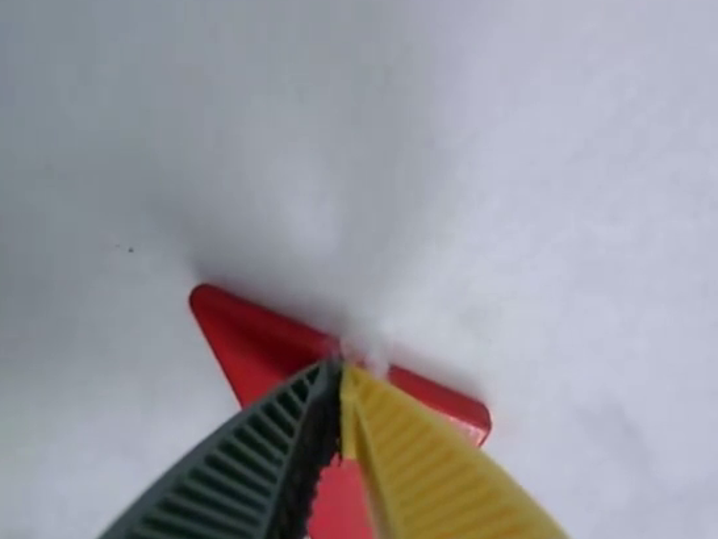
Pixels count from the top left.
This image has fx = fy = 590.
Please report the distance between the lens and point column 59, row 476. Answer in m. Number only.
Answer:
0.143
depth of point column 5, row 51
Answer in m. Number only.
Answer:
0.102
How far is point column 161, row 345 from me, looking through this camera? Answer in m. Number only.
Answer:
0.126
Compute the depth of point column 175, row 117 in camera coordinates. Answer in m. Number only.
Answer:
0.105
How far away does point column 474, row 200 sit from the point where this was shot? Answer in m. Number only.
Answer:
0.109
